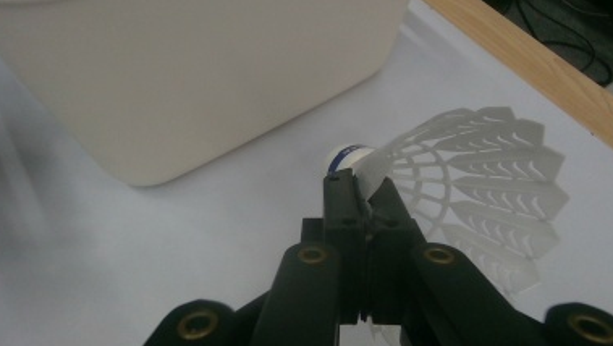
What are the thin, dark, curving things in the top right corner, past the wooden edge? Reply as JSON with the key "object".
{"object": "cables"}
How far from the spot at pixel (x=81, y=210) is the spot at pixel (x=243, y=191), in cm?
10.4 centimetres
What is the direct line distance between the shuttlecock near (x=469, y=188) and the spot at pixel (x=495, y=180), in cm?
1.0 centimetres
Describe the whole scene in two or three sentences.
A dark gripper with brass-coloured fittings at its joints reaches in from the bottom, its closed jaws over a white shuttlecock lying on a white surface. Part of a smooth beige container with a rounded corner fills the upper left. A light wooden edge crosses the upper right, with dark cables beyond it.
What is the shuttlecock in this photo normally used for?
It is hit back and forth over a net with rackets in a game of badminton.
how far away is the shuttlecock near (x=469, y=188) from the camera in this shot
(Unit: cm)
14.3 centimetres
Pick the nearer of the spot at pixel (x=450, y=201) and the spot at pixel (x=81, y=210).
the spot at pixel (x=450, y=201)
